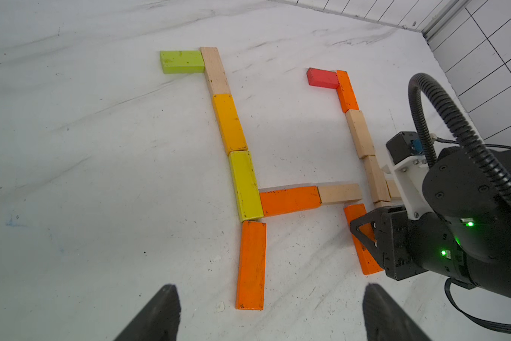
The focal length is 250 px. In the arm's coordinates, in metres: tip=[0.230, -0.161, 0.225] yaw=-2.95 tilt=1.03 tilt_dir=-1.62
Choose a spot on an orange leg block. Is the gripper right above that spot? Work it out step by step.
Orange leg block: pixel (370, 270)
Going straight down, the gripper lands at: (192, 302)
Gap right in the image ≈ 0.229 m
Gap up in the image ≈ 0.037 m
Image right, in the arm's axes = (cos(yaw), sin(yaw)) = (cos(-2.95), sin(-2.95)) = (-0.982, -0.190)
Image up, in the arm's axes = (-sin(yaw), cos(yaw)) = (0.190, -0.982)
Move = gap right × image right + gap up × image up = 0.229 × (-0.982, -0.190) + 0.037 × (0.190, -0.982) = (-0.218, -0.080) m
New position = tip + move = (0.230, -0.161) + (-0.218, -0.080) = (0.012, -0.241) m
Length of the move = √((-0.218)² + (-0.080)²) = 0.232 m
Lined up (within 0.02 m)? 0.232 ≥ 0.02, so no
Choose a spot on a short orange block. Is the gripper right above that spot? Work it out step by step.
Short orange block: pixel (300, 199)
Going straight down, the gripper lands at: (192, 302)
Gap right in the image ≈ 0.127 m
Gap up in the image ≈ 0.117 m
Image right, in the arm's axes = (cos(yaw), sin(yaw)) = (cos(-2.95), sin(-2.95)) = (-0.982, -0.190)
Image up, in the arm's axes = (-sin(yaw), cos(yaw)) = (0.190, -0.982)
Move = gap right × image right + gap up × image up = 0.127 × (-0.982, -0.190) + 0.117 × (0.190, -0.982) = (-0.102, -0.139) m
New position = tip + move = (0.230, -0.161) + (-0.102, -0.139) = (0.128, -0.300) m
Length of the move = √((-0.102)² + (-0.139)²) = 0.172 m
Lined up (within 0.02 m)? 0.172 ≥ 0.02, so no
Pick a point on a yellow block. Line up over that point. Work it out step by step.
Yellow block: pixel (240, 158)
Going straight down, the gripper lands at: (192, 302)
Gap right in the image ≈ 0.038 m
Gap up in the image ≈ 0.160 m
Image right, in the arm's axes = (cos(yaw), sin(yaw)) = (cos(-2.95), sin(-2.95)) = (-0.982, -0.190)
Image up, in the arm's axes = (-sin(yaw), cos(yaw)) = (0.190, -0.982)
Move = gap right × image right + gap up × image up = 0.038 × (-0.982, -0.190) + 0.160 × (0.190, -0.982) = (-0.007, -0.164) m
New position = tip + move = (0.230, -0.161) + (-0.007, -0.164) = (0.223, -0.325) m
Length of the move = √((-0.007)² + (-0.164)²) = 0.164 m
Lined up before the move (within 0.02 m)? 0.164 ≥ 0.02, so no
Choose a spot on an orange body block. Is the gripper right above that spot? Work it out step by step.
Orange body block: pixel (344, 91)
Going straight down, the gripper lands at: (192, 302)
Gap right in the image ≈ 0.234 m
Gap up in the image ≈ 0.330 m
Image right, in the arm's axes = (cos(yaw), sin(yaw)) = (cos(-2.95), sin(-2.95)) = (-0.982, -0.190)
Image up, in the arm's axes = (-sin(yaw), cos(yaw)) = (0.190, -0.982)
Move = gap right × image right + gap up × image up = 0.234 × (-0.982, -0.190) + 0.330 × (0.190, -0.982) = (-0.167, -0.369) m
New position = tip + move = (0.230, -0.161) + (-0.167, -0.369) = (0.063, -0.530) m
Length of the move = √((-0.167)² + (-0.369)²) = 0.405 m
Lined up (within 0.02 m)? 0.405 ≥ 0.02, so no
